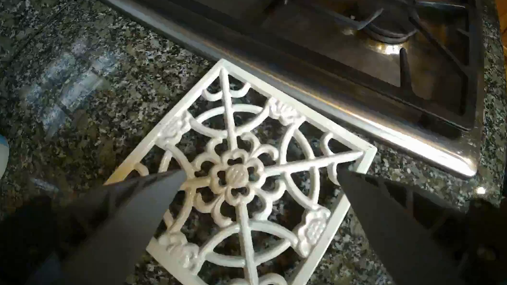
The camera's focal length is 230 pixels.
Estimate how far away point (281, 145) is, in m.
0.196
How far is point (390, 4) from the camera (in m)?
0.281
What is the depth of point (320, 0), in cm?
28.1
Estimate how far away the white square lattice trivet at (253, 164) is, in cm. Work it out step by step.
True size ≈ 17.0 cm
Edge pixels: (176, 277), (297, 101)
Size in the image = √((297 - 176)² + (277 - 101)²) = 214 px
Distance from the camera = focal length × true size / size in the image = 230 × 17.0 / 214 = 18.3 cm
